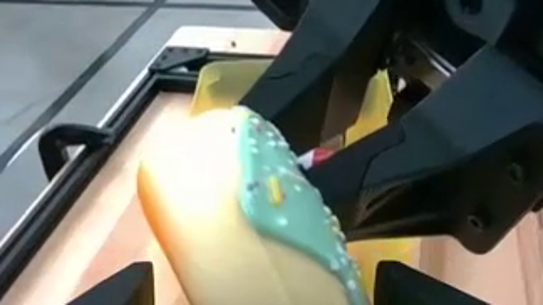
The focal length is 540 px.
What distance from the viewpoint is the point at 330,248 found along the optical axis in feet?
0.27

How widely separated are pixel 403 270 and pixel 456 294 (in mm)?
13

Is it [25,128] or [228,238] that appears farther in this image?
[25,128]

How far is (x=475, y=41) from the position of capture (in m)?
0.15

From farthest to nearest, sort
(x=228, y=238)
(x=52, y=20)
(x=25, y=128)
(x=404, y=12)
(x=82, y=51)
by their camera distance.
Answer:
1. (x=52, y=20)
2. (x=82, y=51)
3. (x=25, y=128)
4. (x=404, y=12)
5. (x=228, y=238)

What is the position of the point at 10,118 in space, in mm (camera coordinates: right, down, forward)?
(-1120, -149, 2241)

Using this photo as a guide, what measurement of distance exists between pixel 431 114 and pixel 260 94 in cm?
4.1

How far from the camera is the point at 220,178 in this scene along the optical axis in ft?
0.28

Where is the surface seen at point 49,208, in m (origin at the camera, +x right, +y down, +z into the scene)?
(-0.204, 0.051, 0.478)

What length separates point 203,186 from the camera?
3.28 inches

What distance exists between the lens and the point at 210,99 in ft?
1.85

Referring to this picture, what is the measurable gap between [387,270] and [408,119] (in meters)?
0.04

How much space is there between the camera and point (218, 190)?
0.08 m

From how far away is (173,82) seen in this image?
25.58 inches

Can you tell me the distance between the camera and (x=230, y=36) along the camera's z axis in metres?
0.76

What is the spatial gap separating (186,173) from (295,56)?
6.4cm

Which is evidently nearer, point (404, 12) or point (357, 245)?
point (404, 12)

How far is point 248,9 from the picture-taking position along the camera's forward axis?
296.3 centimetres

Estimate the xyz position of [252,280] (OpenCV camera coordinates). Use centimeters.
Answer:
(-0.3, 1.9, 7.8)

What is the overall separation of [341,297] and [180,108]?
56.1 centimetres

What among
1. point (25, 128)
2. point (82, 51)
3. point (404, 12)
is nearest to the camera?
point (404, 12)

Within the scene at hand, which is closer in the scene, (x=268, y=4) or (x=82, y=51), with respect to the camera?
(x=268, y=4)
